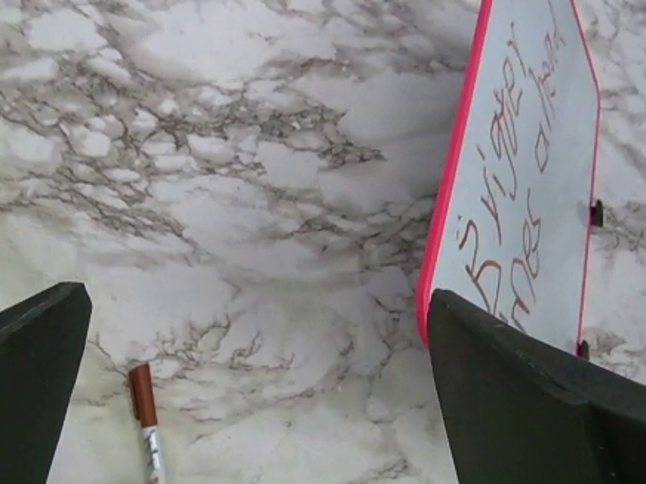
Question: I'm wondering how far the spot at [0, 462] is from the whiteboard at pixel [531, 151]. Measure in cm. Answer in JSON.
Answer: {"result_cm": 41.6}

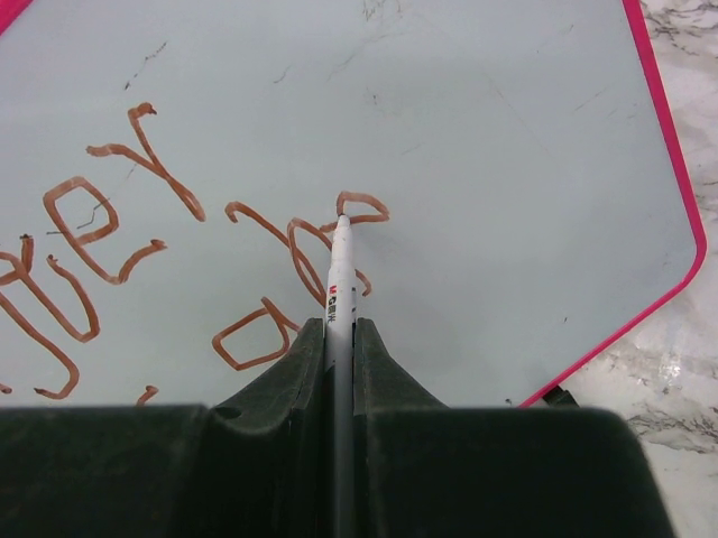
Question: I'm wondering how far the spot at [232, 241] is from the white marker at pixel [339, 263]. Measure in cm. Answer in JSON.
Answer: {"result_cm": 4.8}

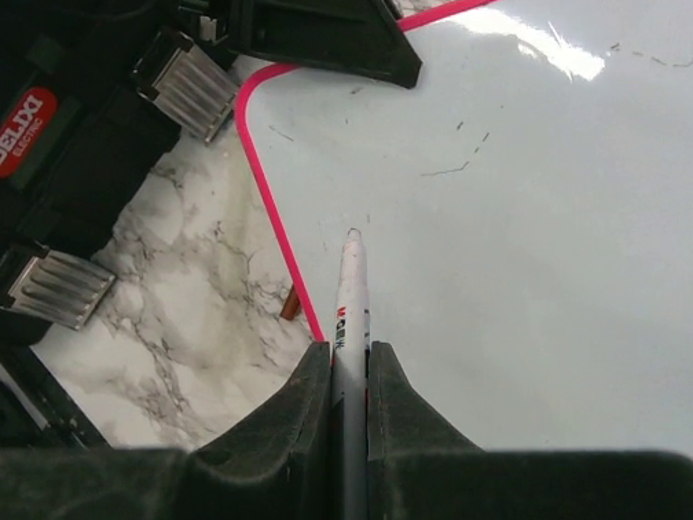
Question: I'm wondering how far the spot at [151, 301] is from the slim white marker pen at pixel [349, 295]. Measure in cm. Answer in JSON.
Answer: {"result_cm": 41.1}

